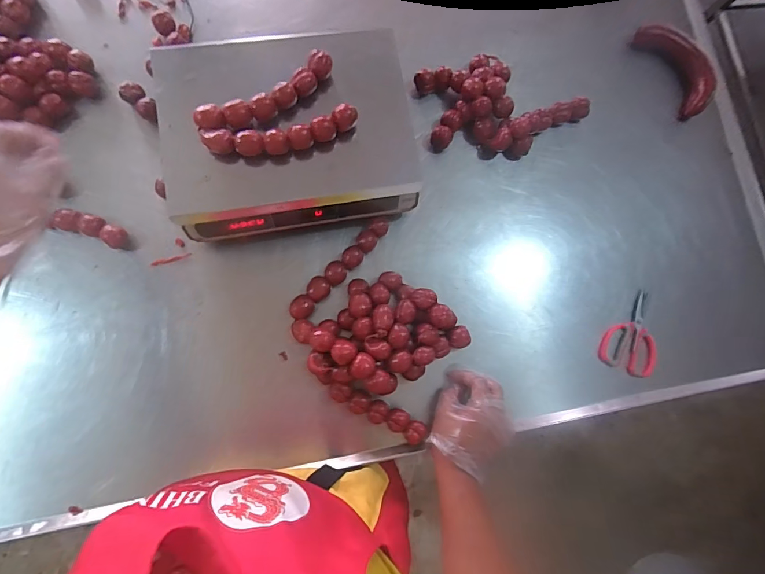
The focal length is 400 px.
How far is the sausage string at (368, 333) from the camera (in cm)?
60.7
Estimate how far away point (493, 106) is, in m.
0.669
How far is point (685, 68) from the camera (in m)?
0.735
